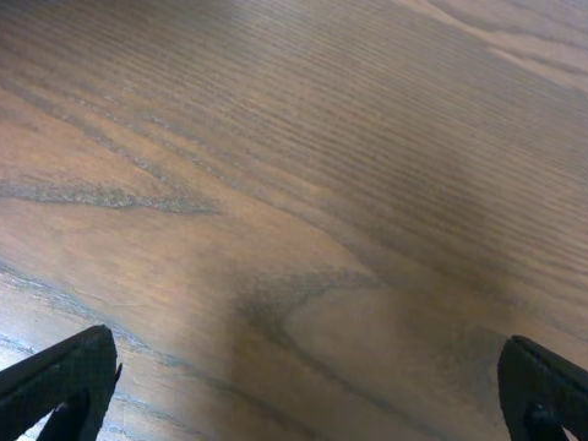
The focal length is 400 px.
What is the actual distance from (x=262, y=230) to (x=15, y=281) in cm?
9.9

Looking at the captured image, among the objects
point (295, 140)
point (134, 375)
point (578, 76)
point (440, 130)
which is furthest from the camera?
point (578, 76)

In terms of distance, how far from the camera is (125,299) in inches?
6.37

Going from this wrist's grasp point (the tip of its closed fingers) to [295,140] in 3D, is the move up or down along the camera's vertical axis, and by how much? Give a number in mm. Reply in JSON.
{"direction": "up", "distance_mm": 75}

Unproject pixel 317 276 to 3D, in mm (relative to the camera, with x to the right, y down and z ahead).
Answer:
(11, 25, 181)

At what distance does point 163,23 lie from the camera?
21.2cm

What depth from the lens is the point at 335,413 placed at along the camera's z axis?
0.163m

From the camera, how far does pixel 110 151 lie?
0.181 meters

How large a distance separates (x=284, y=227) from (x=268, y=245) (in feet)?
0.039

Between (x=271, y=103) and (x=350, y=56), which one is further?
(x=350, y=56)

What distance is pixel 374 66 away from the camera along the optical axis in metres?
0.232

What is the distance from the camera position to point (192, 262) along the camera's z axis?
172 millimetres

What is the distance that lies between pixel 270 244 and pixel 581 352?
0.543 ft

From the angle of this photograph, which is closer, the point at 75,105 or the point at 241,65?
the point at 75,105

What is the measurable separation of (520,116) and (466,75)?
0.140 feet

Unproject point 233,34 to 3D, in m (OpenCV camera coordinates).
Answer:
(-0.033, -0.102, 0.218)

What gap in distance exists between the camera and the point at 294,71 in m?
0.218

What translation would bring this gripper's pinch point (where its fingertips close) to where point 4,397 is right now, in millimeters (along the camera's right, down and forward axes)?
(-48, -7, -32)

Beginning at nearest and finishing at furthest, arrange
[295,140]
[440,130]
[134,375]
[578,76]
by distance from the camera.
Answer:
[134,375], [295,140], [440,130], [578,76]

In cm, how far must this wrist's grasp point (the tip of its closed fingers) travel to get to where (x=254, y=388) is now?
7.5

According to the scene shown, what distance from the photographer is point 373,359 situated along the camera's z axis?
173 millimetres

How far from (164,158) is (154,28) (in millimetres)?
77

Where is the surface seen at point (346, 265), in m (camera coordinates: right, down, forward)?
(0.024, 0.021, 0.185)

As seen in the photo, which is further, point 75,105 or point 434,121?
point 434,121

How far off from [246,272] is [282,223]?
2.8 centimetres

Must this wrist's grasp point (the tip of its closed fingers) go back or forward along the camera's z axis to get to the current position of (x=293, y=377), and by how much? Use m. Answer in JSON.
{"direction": "forward", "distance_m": 0.069}

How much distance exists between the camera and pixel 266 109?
0.206m
